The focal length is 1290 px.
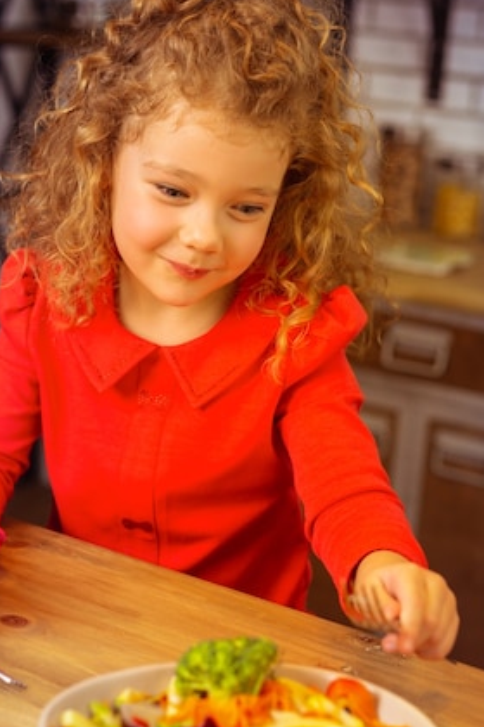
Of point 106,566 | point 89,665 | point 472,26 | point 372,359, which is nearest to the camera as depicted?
point 89,665

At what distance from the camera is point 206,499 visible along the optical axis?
1.53 metres

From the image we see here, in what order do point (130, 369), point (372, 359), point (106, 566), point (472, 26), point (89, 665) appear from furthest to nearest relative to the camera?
point (472, 26) > point (372, 359) > point (130, 369) > point (106, 566) > point (89, 665)

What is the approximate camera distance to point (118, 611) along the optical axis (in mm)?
1144

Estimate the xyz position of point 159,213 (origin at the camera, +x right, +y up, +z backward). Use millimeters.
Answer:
(-83, 151, -1300)

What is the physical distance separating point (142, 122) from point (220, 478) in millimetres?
430

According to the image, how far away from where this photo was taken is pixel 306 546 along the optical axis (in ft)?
5.32

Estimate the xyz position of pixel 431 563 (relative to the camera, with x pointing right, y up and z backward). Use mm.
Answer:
(399, -421, -2740)

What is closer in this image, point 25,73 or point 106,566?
point 106,566

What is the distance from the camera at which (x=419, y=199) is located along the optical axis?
335 cm

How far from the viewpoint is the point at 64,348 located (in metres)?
1.51

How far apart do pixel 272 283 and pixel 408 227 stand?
1.85 metres

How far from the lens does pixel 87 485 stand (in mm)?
1540

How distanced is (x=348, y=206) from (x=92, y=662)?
2.32 ft

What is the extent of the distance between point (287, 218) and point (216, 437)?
268mm

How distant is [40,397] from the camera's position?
4.99 feet

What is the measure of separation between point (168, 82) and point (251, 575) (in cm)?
62

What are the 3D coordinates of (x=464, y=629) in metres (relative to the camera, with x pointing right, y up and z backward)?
(0.46, -0.56, -2.72)

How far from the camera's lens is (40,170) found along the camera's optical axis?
159 centimetres

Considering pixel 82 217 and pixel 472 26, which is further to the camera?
pixel 472 26

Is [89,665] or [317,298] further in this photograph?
[317,298]

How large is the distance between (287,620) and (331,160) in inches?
21.7

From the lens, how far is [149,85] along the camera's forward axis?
135 cm
